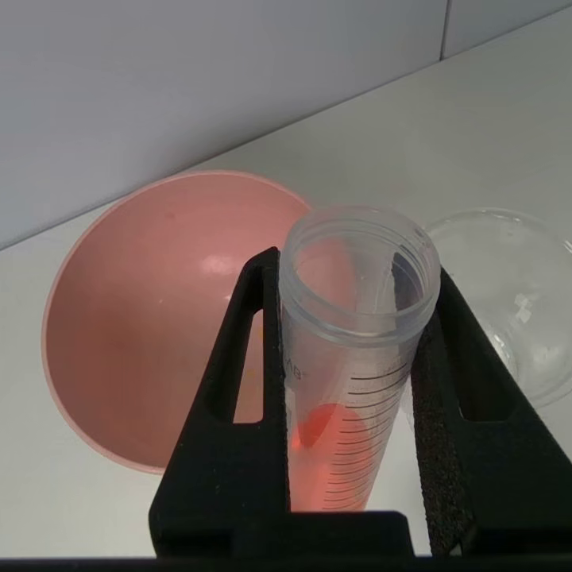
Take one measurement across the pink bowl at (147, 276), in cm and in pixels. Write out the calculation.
Physical span ≈ 14.1 cm
Opposite edges: (76, 432), (221, 172)
Span in pixels = √((221 − 76)² + (432 − 172)²) = 298 px
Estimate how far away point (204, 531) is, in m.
0.06
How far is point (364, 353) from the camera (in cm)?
9.8
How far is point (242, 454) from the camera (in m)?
0.07
